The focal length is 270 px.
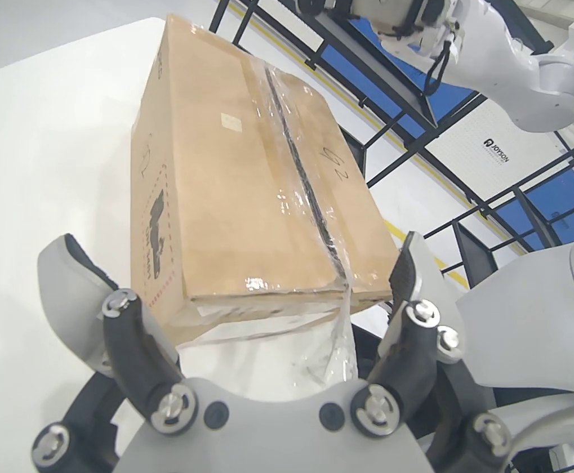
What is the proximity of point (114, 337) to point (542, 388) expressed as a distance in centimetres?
47.0

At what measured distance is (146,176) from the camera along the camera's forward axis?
10.23 inches

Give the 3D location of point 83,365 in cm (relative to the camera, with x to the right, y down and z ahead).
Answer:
(-17.2, 11.0, 21.7)

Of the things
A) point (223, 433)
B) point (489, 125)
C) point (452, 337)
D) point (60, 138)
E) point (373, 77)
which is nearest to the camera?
point (223, 433)

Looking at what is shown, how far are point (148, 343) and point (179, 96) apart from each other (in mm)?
225

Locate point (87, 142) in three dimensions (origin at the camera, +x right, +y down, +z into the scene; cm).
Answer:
(-24.7, -11.6, 31.1)

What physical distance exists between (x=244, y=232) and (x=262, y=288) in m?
0.043

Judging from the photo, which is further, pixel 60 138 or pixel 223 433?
pixel 60 138

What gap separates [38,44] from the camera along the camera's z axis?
1.022 m

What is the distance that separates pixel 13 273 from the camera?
0.212 meters

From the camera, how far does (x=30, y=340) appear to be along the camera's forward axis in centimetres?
20.0

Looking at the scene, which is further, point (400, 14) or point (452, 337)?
point (400, 14)

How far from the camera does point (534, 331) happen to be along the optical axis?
0.329 metres

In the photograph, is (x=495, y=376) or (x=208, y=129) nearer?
(x=208, y=129)

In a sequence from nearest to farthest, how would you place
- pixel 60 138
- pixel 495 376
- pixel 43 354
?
pixel 43 354, pixel 60 138, pixel 495 376

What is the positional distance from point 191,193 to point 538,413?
481 mm

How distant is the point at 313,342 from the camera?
0.375 metres

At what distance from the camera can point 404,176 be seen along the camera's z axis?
8.745 ft

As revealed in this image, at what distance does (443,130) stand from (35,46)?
5.537 ft

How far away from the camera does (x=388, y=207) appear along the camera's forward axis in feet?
7.021

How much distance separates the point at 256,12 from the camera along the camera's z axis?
8.368ft

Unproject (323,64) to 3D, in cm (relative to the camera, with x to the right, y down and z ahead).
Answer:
(39.3, -183.1, 277.2)

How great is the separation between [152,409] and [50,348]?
0.740ft
